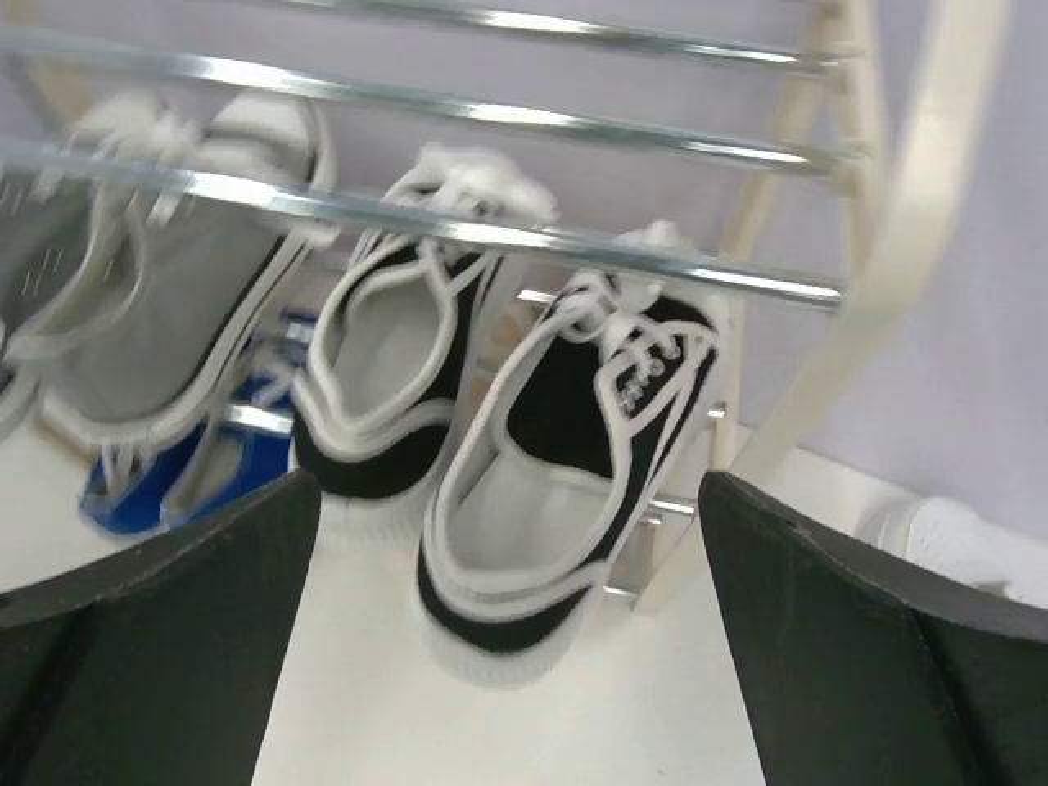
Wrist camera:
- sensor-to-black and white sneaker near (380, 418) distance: 239mm
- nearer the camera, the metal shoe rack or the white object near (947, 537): the metal shoe rack
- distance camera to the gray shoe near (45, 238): 304mm
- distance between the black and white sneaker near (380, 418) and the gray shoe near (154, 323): 142mm
